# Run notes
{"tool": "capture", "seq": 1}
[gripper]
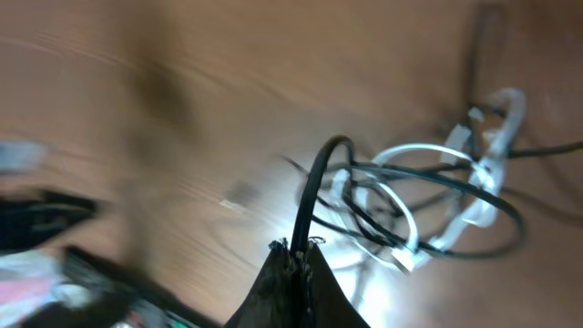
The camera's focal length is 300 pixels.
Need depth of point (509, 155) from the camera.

Around 0.316 m.

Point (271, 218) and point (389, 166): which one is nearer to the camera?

Point (389, 166).

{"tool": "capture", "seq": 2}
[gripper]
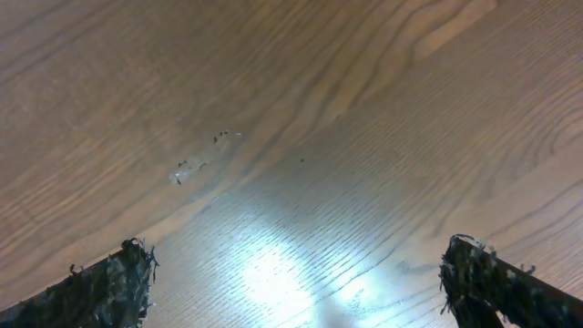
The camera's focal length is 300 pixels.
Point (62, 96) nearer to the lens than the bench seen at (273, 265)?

Yes.

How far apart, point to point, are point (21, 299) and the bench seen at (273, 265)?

Around 0.252 m.

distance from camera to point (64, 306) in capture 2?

Around 0.062 m.

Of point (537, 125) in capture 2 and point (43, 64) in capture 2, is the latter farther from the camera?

No.

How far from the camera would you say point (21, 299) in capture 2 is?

Around 0.293 m.

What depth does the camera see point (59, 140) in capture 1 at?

Around 0.645 m.

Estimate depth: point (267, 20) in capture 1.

Around 0.417 m.

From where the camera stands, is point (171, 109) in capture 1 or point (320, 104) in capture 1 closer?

Point (320, 104) in capture 1.

